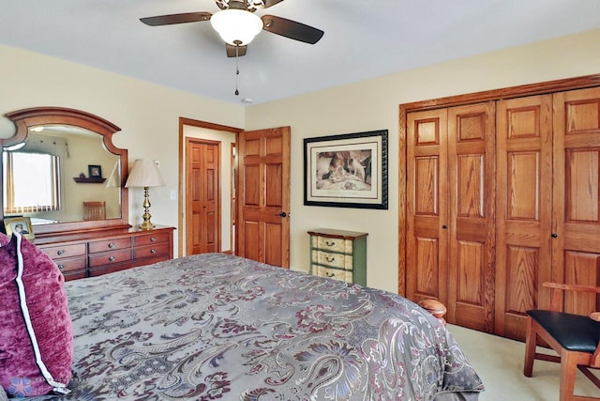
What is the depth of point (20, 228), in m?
2.490
